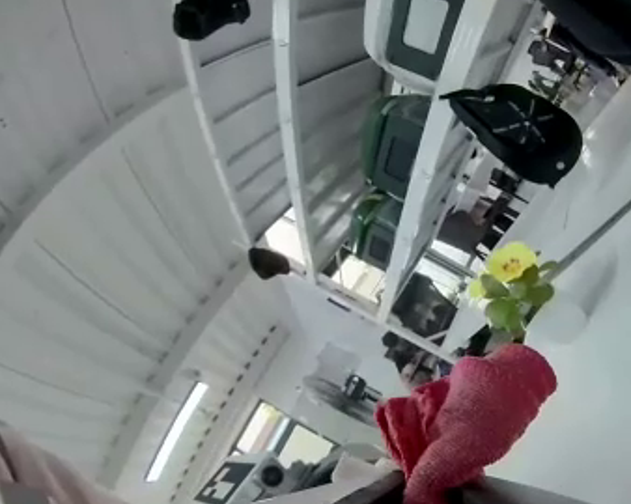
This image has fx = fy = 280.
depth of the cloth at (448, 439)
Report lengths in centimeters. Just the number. 7.0
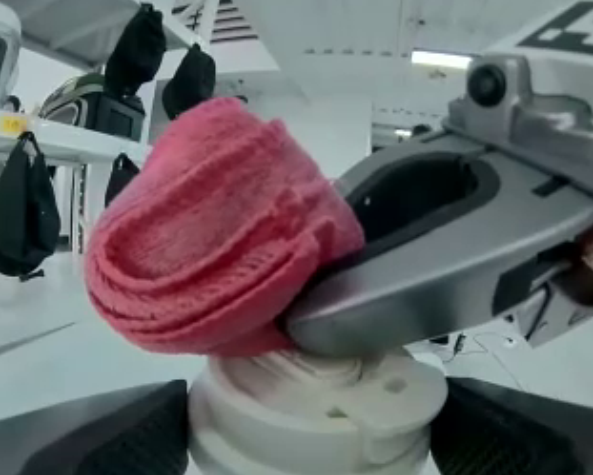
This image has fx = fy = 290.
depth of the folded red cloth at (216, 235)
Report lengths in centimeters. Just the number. 8.5
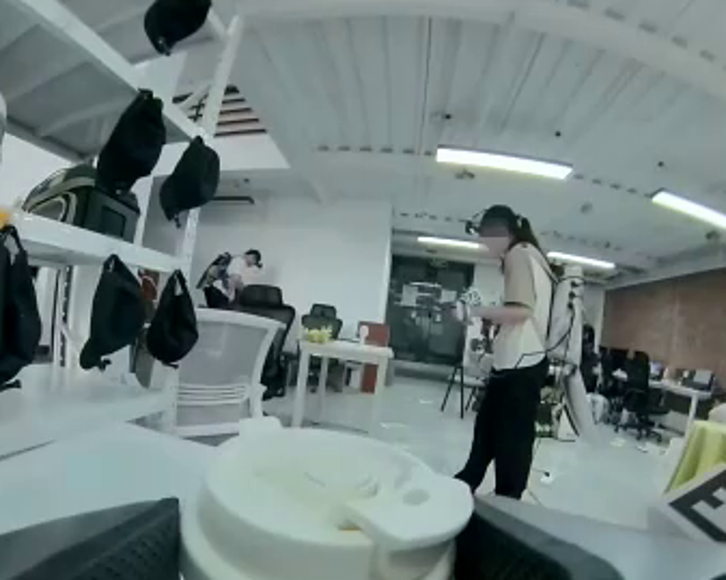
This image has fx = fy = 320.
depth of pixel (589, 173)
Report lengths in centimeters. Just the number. 331.0
